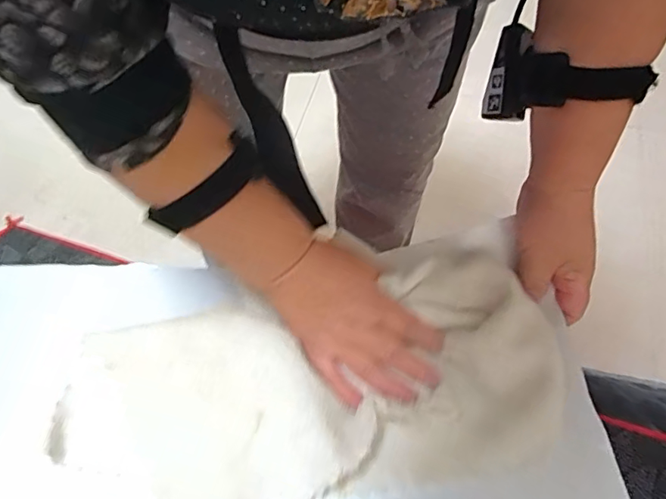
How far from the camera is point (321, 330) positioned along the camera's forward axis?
0.370 meters

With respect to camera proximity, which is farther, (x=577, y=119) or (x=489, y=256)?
(x=489, y=256)

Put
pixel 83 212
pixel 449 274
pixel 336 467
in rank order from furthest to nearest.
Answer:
pixel 83 212 → pixel 449 274 → pixel 336 467

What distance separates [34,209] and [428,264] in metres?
1.032

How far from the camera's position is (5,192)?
1142mm

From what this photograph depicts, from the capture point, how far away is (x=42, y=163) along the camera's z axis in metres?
1.164

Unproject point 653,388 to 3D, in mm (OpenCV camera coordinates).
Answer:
(268, 116, 410)

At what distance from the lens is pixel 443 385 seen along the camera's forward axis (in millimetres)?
371

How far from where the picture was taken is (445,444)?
349 mm

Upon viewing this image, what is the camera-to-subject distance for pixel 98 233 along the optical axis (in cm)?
105.3

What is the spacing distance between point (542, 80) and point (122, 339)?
1.178 ft

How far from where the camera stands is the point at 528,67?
1.249ft

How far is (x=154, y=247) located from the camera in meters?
0.990

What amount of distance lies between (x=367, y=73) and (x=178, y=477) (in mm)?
434

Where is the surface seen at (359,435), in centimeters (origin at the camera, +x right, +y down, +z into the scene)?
(1.8, 12.6, 33.4)

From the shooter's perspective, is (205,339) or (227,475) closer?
(227,475)

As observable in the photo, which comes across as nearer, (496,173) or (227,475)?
(227,475)

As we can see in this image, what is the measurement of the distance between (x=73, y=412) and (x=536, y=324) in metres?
0.337

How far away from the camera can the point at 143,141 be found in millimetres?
285

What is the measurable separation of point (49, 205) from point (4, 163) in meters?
0.173

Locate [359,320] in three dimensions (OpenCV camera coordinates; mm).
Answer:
(20, 53, 365)

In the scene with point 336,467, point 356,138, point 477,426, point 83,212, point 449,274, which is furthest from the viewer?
point 83,212

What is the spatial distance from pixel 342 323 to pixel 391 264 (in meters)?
0.072
